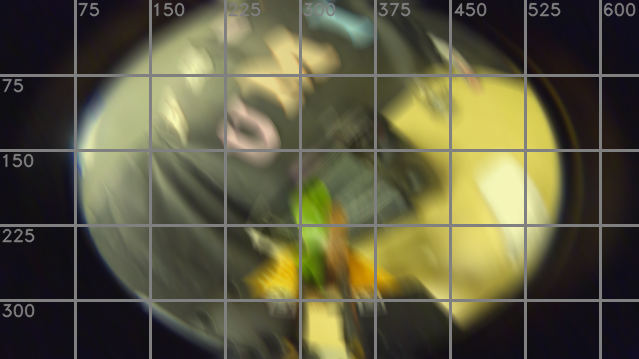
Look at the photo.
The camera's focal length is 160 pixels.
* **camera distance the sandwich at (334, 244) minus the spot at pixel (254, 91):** -47 centimeters.
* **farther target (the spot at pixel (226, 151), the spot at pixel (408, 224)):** The spot at pixel (226, 151).
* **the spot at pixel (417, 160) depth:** 20 centimeters.
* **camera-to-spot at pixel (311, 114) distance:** 66 centimeters.
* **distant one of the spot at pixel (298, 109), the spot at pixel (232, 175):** The spot at pixel (232, 175).
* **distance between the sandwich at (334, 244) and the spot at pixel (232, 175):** 101 centimeters.
